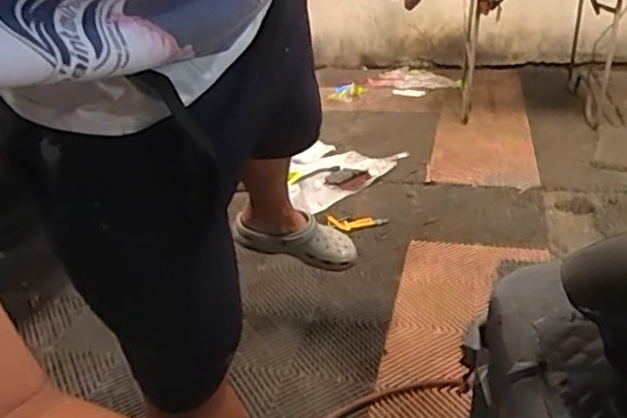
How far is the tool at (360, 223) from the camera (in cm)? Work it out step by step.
Edge pixels: (325, 219), (388, 222)
Real size across the view ≈ 19.8 cm
Size in pixels = √((388 - 325)² + (222 - 219)²) = 63 px
Focal length ≈ 610 px
Distance = focal length × real size / size in pixels = 610 × 19.8 / 63 = 191.7 cm
